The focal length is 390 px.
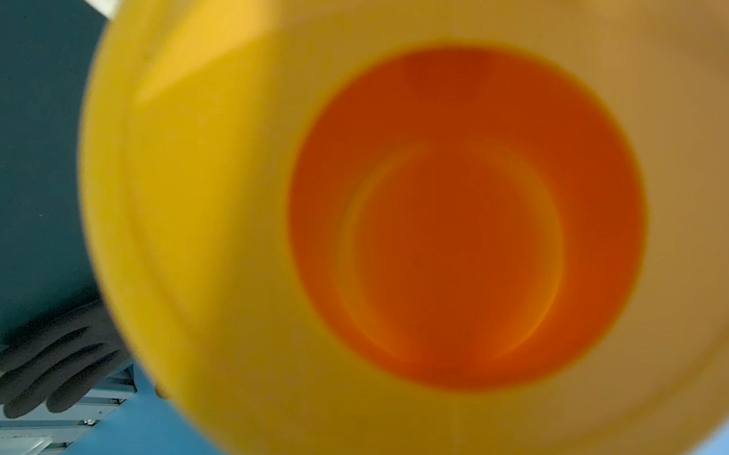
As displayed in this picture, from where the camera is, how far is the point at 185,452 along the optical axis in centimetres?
45.6

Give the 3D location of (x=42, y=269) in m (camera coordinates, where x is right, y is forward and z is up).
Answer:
(-0.228, 0.331, -0.028)

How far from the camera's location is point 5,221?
0.291 meters

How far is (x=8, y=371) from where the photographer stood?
360 millimetres

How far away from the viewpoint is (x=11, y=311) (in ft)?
1.117

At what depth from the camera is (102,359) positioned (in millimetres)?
410

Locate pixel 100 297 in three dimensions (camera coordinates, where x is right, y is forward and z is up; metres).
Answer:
(-0.217, 0.377, -0.054)

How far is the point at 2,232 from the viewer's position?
296mm

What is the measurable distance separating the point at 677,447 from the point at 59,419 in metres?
0.559

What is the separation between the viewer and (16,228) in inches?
11.76

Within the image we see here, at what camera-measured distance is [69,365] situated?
382mm

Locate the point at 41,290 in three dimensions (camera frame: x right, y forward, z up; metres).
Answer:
(-0.236, 0.343, -0.043)

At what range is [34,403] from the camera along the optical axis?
0.381 meters
